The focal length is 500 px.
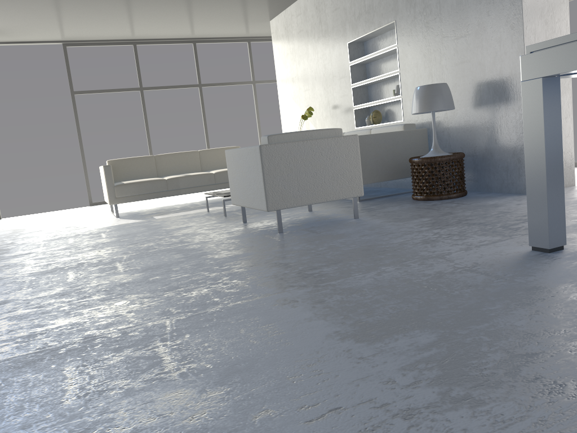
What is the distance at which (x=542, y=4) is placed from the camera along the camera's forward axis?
145 inches

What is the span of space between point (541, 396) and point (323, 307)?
0.81 meters

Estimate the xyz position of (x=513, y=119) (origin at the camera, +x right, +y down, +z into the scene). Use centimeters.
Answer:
(172, -75, 383)

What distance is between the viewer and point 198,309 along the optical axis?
1.87 metres

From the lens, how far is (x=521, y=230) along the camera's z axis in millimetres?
2569

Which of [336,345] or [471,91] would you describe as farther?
[471,91]

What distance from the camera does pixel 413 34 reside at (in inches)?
186

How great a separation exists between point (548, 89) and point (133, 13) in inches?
231

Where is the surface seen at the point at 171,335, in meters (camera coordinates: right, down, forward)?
(-0.38, 0.39, 1.62)

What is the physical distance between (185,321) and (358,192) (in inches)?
80.9

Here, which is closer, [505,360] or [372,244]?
[505,360]

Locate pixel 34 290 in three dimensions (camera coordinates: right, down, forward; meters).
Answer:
(-1.26, 0.37, 2.48)

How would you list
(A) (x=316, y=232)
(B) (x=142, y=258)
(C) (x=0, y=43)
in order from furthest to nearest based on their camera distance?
(C) (x=0, y=43) > (A) (x=316, y=232) > (B) (x=142, y=258)

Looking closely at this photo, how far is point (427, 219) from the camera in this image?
3.23 meters

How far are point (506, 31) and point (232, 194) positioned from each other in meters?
2.41

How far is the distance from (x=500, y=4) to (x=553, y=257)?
2546 millimetres

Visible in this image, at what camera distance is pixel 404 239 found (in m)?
2.68

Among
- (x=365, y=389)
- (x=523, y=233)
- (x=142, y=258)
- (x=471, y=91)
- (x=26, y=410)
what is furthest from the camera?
(x=471, y=91)

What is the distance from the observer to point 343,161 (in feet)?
11.4

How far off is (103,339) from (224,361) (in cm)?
53

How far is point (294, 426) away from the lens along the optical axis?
1.01m

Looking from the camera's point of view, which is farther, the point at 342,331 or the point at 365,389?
the point at 342,331

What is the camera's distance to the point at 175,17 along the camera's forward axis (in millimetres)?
6882
